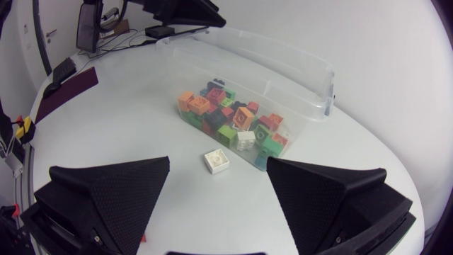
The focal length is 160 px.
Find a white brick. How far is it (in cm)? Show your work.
Position in the image: (216, 162)
Opposite edges: (211, 151), (221, 171)
Span in the image = sqrt((221 - 211)^2 + (171 - 151)^2) = 22 px
Actual span: about 3.8 cm
Distance = focal length * actual span / span in the image = 160 * 3.8 / 22 = 27.6 cm
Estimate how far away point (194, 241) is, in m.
0.181
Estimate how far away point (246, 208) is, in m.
0.224
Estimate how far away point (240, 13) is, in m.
0.559
